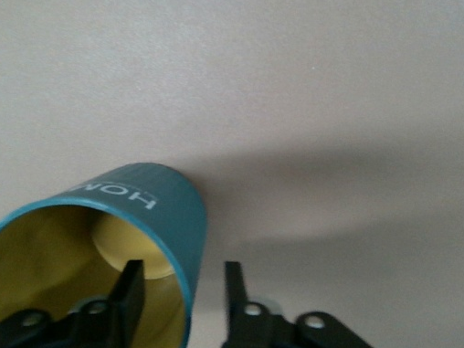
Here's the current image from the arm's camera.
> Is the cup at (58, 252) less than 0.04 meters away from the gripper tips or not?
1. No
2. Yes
1
